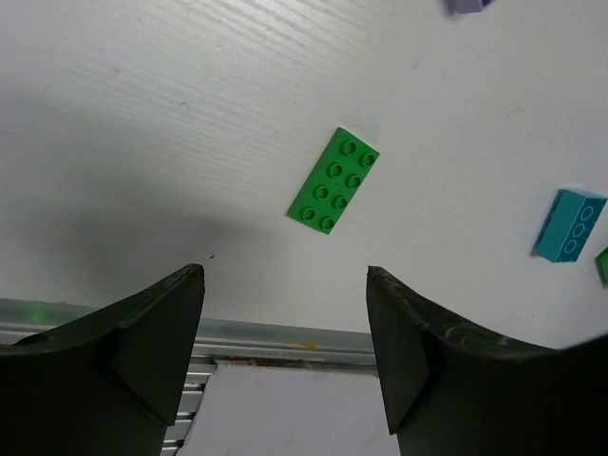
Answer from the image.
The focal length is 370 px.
<question>In a frame centered on the small green cube @ (x=347, y=161) with image x pointing right, is the x coordinate of the cyan lego @ (x=573, y=218) positive or negative?</question>
<answer>Positive</answer>
<question>In a photo editor, should I drag the small green cube @ (x=347, y=161) left or right to bring it horizontally closer to the cyan lego @ (x=573, y=218)?</question>
<answer>Right</answer>
